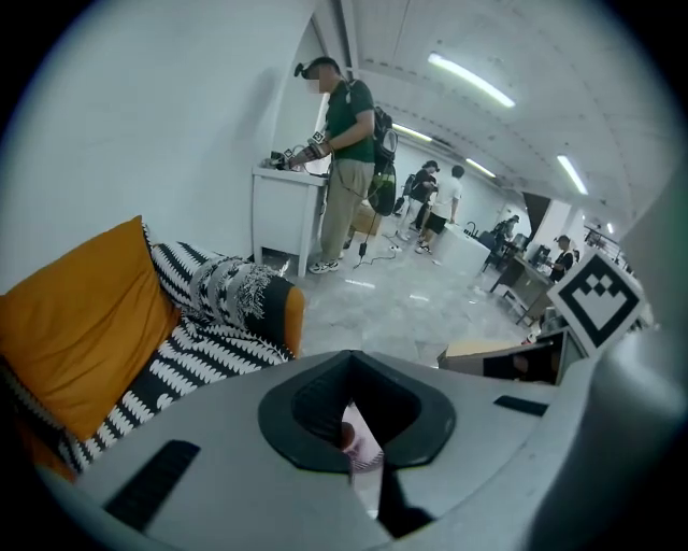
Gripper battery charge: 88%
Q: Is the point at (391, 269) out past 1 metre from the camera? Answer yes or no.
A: yes
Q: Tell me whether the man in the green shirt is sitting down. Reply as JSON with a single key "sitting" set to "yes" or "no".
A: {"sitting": "no"}
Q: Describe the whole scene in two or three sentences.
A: A wide-angle camera on a grey gripper looks out over a bright white room with a shiny floor and tube lights on the ceiling. A sofa with an orange cushion and a black-and-white patterned throw is on the left, and a man in a green shirt stands at a white table beyond it. Several other people are standing or working near tables farther back.
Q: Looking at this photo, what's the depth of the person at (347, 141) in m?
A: 0.83
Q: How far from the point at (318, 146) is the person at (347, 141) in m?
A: 0.19
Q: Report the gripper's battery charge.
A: The gripper's battery charge is 88%.
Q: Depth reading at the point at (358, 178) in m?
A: 0.99
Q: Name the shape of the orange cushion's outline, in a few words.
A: Roughly square
